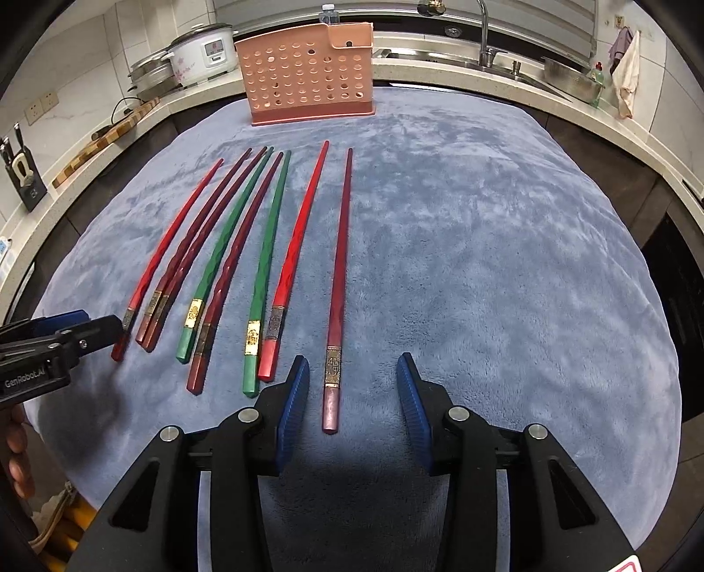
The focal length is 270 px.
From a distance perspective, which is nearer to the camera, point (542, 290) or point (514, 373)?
point (514, 373)

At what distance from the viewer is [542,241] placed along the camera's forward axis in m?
0.159

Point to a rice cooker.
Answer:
(203,53)

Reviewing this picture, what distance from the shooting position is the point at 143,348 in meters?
0.134

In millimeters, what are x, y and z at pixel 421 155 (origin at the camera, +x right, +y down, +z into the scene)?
(64, -133, 228)

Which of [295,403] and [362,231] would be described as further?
[362,231]

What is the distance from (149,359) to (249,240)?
10.8cm

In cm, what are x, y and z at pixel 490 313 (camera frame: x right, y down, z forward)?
(7.3, 0.9, 13.4)

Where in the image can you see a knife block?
(22, 175)

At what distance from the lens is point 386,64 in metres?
0.420

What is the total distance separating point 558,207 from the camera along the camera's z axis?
0.593ft

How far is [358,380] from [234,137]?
367 millimetres

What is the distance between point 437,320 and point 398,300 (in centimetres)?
2.3

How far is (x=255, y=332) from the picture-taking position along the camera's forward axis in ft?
0.442

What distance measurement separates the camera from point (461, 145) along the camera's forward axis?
0.783 feet

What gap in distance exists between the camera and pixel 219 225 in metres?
0.195

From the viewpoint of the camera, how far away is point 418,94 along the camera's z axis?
0.386 m

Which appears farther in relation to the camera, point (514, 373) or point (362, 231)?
point (362, 231)

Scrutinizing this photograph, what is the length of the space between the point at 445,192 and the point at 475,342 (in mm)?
125

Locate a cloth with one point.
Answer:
[627,73]
